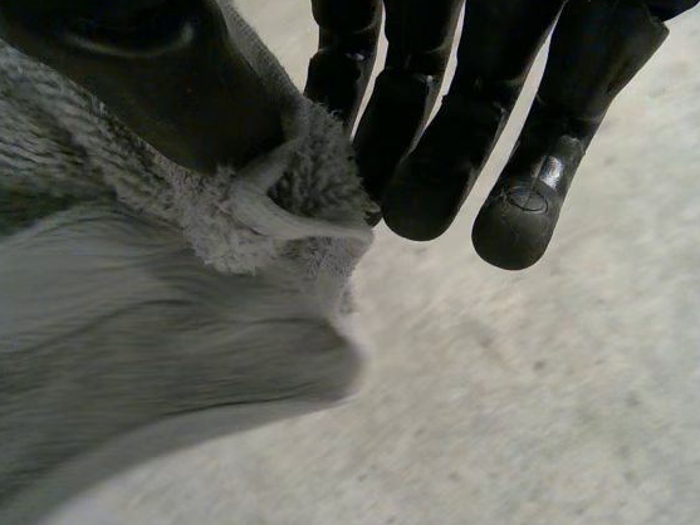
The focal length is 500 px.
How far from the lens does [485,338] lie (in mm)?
547

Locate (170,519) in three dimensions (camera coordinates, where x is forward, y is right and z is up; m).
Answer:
(0.498, -0.183, -0.262)

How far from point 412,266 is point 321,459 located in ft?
0.76

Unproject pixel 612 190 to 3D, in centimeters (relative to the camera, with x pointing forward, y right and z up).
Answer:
(59.7, 32.0, 8.8)

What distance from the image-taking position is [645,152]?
0.61 meters

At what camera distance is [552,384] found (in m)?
0.54

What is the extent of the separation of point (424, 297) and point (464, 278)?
2.04 inches

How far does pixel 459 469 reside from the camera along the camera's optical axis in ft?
1.68

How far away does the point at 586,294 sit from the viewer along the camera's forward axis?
0.56 metres

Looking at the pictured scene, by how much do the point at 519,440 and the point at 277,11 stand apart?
62.1cm

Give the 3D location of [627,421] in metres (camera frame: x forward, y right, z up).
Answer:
(0.526, 0.301, -0.172)

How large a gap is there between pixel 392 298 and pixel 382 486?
0.20m

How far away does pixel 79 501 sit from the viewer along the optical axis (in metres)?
0.50

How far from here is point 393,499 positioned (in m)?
0.50

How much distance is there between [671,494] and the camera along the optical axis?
506mm

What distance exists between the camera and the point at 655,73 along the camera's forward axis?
2.110 ft

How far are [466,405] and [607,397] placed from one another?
0.16m

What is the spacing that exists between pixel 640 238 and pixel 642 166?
0.09 meters
